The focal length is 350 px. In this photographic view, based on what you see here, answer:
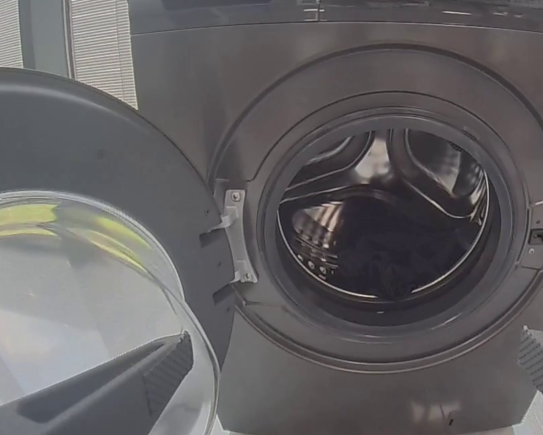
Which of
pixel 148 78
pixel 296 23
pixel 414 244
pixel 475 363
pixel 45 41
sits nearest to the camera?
pixel 296 23

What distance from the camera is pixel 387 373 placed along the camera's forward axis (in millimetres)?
502

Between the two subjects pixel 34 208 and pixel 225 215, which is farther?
pixel 225 215

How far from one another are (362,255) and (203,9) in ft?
1.559

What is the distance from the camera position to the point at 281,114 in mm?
365

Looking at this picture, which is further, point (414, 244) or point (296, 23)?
point (414, 244)

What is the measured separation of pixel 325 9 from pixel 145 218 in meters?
0.262

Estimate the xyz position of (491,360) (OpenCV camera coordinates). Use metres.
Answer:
(0.330, 0.240, 0.464)

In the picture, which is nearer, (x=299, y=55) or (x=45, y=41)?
(x=299, y=55)

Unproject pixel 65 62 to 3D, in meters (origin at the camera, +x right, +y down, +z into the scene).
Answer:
(-0.738, -0.499, 1.073)

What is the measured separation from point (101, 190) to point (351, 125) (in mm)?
246

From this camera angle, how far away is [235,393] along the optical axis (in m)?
0.592

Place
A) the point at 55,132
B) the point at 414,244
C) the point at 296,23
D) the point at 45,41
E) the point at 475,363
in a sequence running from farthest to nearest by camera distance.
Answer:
the point at 45,41 > the point at 414,244 > the point at 475,363 > the point at 296,23 > the point at 55,132

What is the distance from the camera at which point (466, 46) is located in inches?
11.08

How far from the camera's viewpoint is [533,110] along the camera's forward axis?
0.966 feet

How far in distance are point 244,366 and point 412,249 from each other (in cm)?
35.3

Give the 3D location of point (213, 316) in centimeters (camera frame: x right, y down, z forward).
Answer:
(-6.9, 11.6, 41.5)

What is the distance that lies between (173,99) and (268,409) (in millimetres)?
530

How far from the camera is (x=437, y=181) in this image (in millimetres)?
646

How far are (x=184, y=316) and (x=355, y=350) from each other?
0.300 m

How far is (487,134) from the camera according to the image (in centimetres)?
32.5

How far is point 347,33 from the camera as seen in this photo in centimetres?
30.3

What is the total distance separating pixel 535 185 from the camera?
338 millimetres
